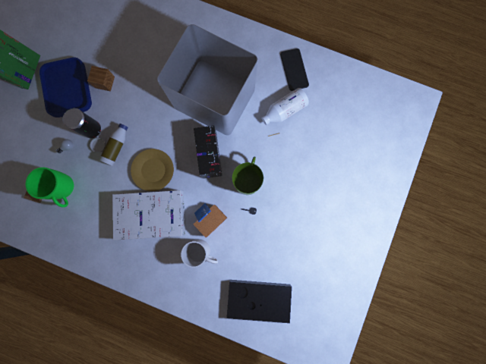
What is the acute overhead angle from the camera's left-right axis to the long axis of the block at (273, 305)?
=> ~4 degrees
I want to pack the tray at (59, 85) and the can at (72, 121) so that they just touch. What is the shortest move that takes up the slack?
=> ~37 mm
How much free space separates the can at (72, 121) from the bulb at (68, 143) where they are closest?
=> ~41 mm
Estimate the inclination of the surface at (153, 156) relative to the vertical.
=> ~70 degrees
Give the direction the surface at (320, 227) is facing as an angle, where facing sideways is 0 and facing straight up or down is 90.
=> ~90 degrees
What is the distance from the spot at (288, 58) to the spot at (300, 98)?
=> ~186 mm
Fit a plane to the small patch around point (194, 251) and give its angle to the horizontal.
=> ~0 degrees
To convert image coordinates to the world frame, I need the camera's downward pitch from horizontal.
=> ~83 degrees
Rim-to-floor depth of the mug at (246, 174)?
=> ~106 mm
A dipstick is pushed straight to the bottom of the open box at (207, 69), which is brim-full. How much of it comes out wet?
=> ~203 mm
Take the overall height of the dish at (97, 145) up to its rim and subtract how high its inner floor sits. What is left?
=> ~9 mm
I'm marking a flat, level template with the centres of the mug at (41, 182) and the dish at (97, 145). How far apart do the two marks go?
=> ~185 mm
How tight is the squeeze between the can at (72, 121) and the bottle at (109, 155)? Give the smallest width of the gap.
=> ~50 mm
